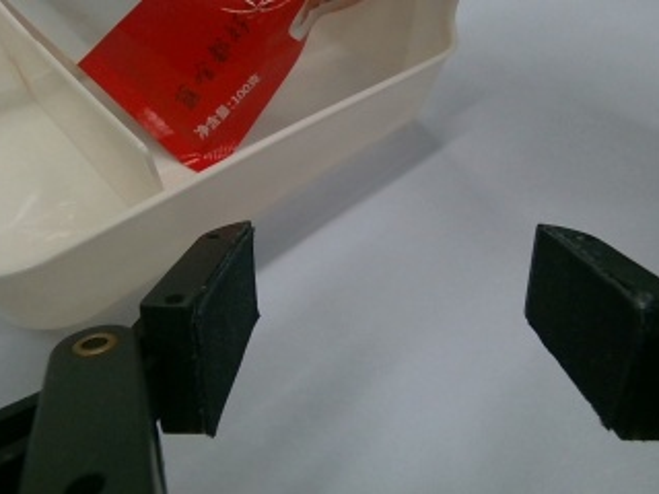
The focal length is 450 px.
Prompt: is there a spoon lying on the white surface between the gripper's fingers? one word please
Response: no

Prompt: What's the camera depth reading for point (524, 453)? No need to be exact.
Response: about 16cm

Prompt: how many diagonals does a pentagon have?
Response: a pentagon has five diagonals.

Prompt: For point (349, 470) and point (400, 272), which is farther from the camera?
Response: point (400, 272)

Prompt: From this vantage point, how far off is the tray seen at (344, 114)? No need to be exact.
Response: about 18cm

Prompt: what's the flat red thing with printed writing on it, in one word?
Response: packet

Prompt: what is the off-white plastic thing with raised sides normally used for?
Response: it's normally used for holding and sorting items.

